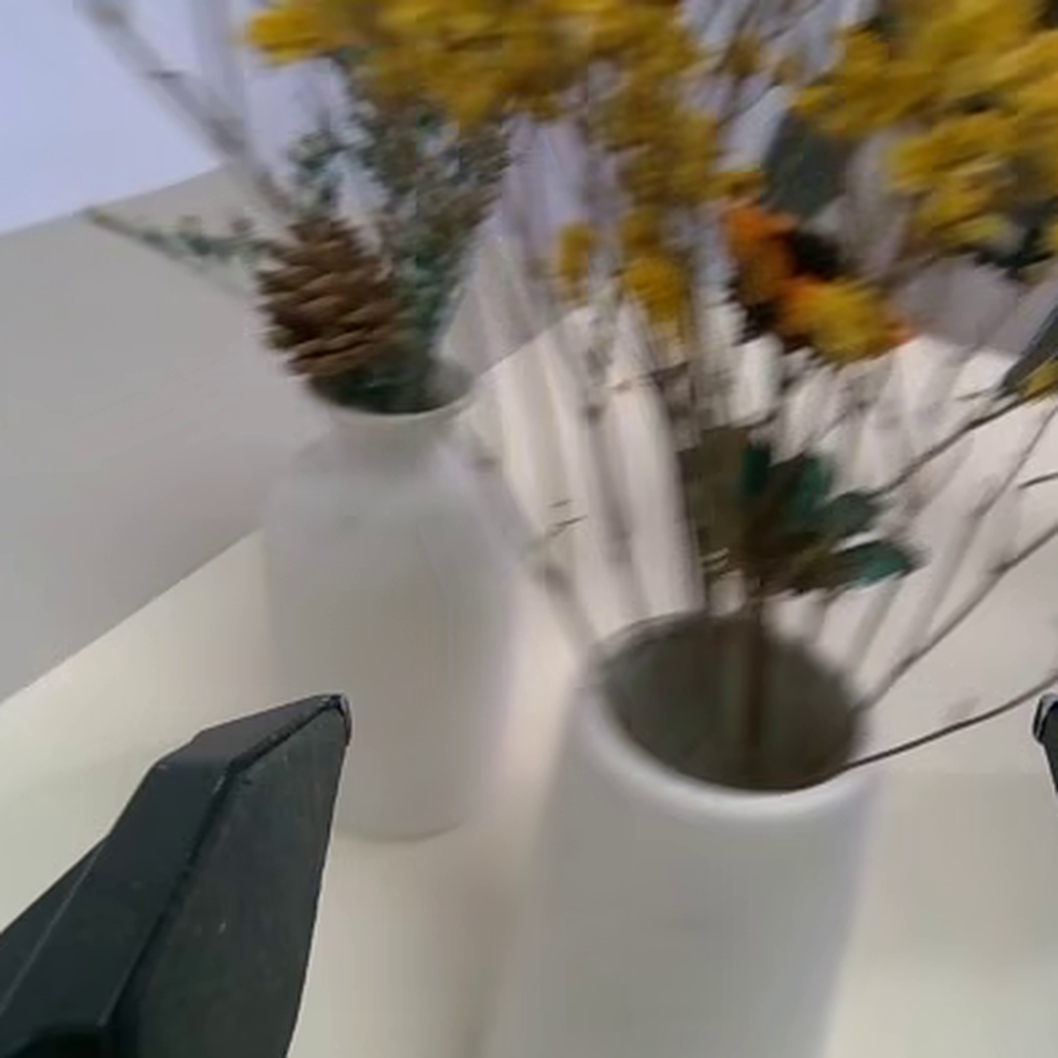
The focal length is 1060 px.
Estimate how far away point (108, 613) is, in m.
0.424
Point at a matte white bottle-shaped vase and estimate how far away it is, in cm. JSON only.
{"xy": [388, 562], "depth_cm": 28.5}
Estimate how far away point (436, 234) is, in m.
0.257
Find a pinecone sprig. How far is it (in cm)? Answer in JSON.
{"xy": [328, 296], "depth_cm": 25.9}
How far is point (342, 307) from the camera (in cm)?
26.0
